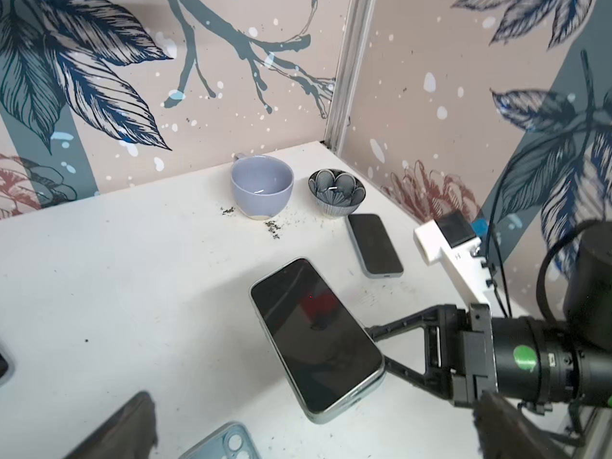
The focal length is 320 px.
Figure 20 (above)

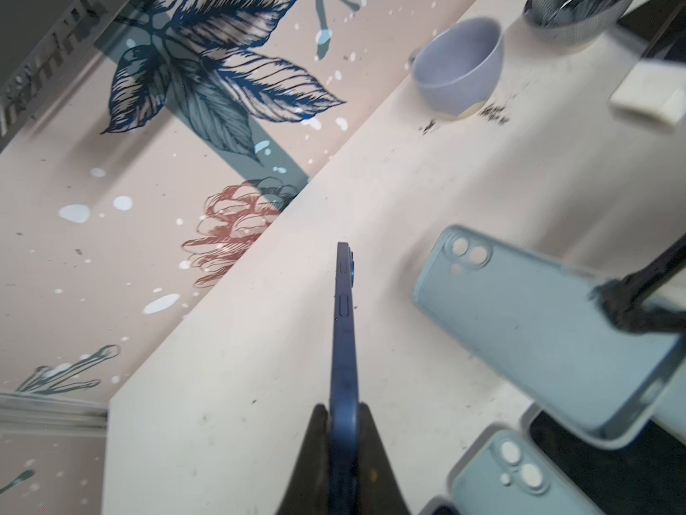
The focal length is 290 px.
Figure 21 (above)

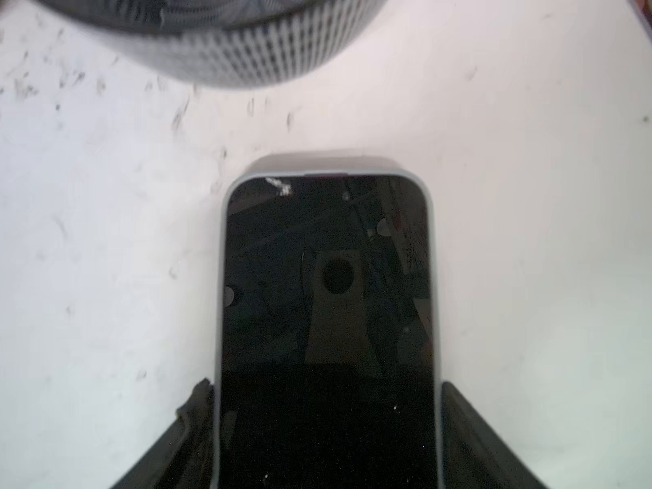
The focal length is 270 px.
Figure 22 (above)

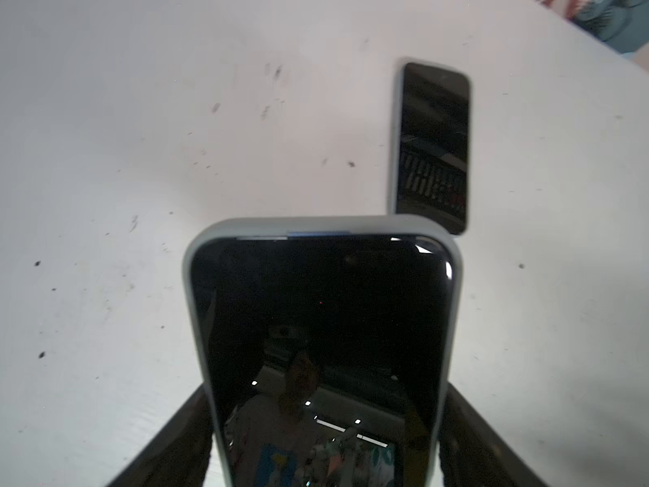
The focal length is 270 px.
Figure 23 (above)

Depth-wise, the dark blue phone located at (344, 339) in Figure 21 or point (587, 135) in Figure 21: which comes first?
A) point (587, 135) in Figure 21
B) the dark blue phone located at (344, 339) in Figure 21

B)

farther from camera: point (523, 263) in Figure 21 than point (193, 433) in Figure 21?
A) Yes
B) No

B)

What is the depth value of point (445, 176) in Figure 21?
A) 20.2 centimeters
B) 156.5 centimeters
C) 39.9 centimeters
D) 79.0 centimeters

C)

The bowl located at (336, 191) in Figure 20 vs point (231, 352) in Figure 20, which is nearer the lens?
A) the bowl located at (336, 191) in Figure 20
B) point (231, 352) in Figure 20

B)

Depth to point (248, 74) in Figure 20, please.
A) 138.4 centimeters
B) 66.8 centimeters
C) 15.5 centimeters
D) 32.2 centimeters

B)

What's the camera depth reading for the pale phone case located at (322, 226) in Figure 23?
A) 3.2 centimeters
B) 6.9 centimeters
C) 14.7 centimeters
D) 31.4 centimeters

B)

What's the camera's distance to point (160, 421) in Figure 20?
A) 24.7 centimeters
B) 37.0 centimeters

B)

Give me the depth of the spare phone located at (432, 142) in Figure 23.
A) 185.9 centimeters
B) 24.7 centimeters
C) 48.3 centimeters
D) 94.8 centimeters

B)

